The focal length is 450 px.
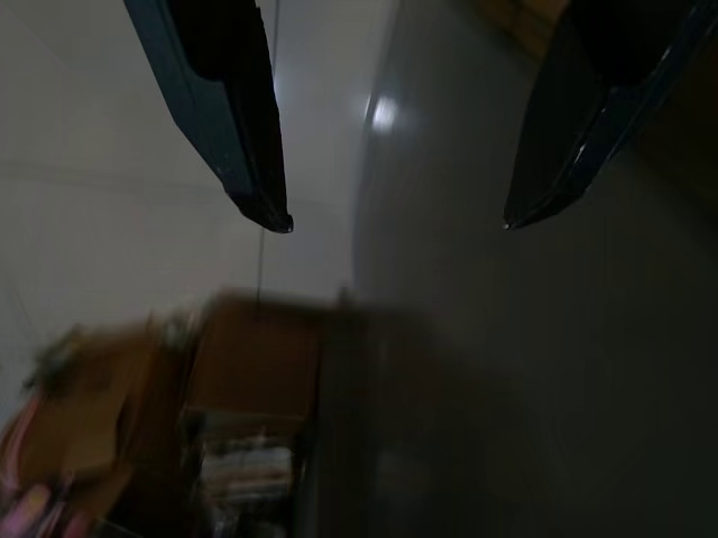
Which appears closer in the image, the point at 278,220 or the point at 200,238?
the point at 278,220

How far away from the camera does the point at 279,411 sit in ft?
2.77

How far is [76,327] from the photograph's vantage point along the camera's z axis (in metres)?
1.00

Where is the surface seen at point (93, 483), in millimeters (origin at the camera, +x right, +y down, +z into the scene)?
(-489, 380, 810)

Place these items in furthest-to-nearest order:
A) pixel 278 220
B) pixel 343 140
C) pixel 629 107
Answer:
pixel 343 140 → pixel 278 220 → pixel 629 107

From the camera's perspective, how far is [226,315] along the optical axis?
3.077ft

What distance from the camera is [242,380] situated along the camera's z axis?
0.85 meters

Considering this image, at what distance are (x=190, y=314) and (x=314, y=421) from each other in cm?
38.1

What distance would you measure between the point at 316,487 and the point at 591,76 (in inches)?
31.95

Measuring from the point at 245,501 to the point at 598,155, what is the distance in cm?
93.3

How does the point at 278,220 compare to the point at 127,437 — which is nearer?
the point at 278,220

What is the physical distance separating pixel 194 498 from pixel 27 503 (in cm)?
28.3

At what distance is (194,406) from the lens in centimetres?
80.7

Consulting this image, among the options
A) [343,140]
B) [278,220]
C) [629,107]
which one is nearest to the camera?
[629,107]

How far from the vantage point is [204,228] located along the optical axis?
0.87 metres

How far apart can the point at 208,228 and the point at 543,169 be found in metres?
0.85

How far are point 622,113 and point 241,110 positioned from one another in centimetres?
6.1

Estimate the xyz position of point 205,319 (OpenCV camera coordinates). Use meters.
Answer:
(-0.332, 0.093, 0.957)

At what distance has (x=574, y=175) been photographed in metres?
0.08

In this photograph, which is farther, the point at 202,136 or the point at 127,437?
the point at 127,437

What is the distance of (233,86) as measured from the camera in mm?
68

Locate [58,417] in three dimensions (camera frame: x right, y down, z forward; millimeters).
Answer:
(-610, 285, 894)

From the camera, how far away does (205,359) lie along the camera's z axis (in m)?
0.86
